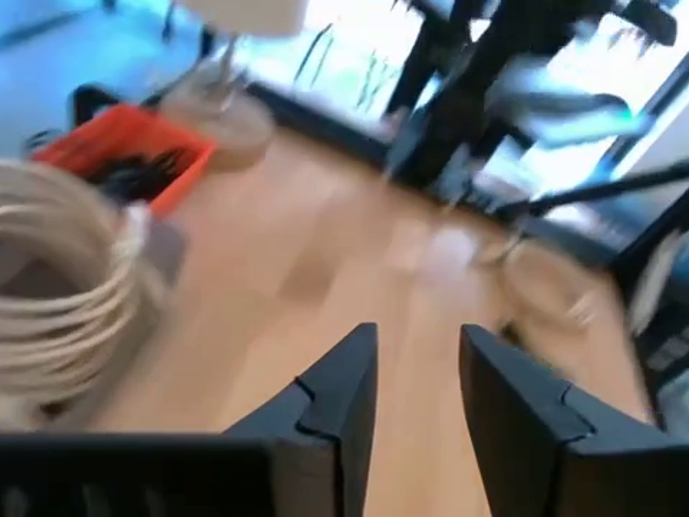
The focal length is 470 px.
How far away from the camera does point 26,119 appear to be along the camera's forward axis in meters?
1.777

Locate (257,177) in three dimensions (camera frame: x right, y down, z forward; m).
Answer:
(-0.112, -0.105, 0.613)

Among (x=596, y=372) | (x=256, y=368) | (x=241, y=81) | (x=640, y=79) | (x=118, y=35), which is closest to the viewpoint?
(x=256, y=368)

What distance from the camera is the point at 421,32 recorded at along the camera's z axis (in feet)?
3.378

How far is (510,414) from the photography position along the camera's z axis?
7.2 cm

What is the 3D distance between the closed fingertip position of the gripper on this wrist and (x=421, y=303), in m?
0.449

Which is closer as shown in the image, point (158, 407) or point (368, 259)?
point (158, 407)

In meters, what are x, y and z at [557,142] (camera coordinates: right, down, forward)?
(0.415, -0.225, 0.879)

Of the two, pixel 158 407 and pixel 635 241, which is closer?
pixel 158 407

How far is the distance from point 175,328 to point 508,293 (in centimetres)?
42.1

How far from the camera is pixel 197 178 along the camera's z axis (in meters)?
0.567

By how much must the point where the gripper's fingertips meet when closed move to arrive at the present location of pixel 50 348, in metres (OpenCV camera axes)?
(-0.205, 0.038, 0.200)

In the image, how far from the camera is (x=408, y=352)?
492 mm

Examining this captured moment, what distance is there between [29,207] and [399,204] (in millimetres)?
457

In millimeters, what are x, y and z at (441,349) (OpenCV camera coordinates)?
(108, 101, 510)

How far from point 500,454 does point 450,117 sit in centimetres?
61.5

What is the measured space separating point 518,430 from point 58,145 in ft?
1.638

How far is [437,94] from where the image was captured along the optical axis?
25.12 inches

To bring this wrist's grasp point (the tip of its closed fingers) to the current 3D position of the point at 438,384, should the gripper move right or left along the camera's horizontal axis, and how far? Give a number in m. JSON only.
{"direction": "right", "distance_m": 0.081}

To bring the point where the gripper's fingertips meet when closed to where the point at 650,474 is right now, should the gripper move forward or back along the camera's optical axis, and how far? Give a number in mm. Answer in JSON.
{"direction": "back", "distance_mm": 68}

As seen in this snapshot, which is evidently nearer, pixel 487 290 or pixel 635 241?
pixel 487 290

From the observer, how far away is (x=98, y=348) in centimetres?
34.5

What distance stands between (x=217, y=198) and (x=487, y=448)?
0.518 m

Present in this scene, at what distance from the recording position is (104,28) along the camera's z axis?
2.422m

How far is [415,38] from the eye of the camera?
3.431 feet

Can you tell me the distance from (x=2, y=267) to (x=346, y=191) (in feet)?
1.306

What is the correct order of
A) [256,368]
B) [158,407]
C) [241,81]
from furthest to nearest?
[241,81], [256,368], [158,407]
